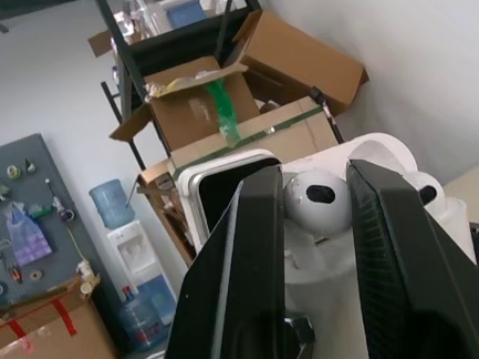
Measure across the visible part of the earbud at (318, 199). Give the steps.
True size ≈ 1.4 cm
Endpoints: (318, 170), (318, 235)
Size in pixels = 235 - 170 = 65 px
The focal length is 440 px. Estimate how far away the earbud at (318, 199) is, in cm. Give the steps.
Distance from the camera = focal length · true size / size in pixels = 440 · 1.4 / 65 = 9.5 cm
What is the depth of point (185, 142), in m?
1.007
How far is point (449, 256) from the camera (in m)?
0.065
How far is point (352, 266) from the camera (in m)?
0.100
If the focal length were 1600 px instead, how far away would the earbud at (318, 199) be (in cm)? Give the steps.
Distance from the camera = focal length · true size / size in pixels = 1600 · 1.4 / 65 = 34.5 cm
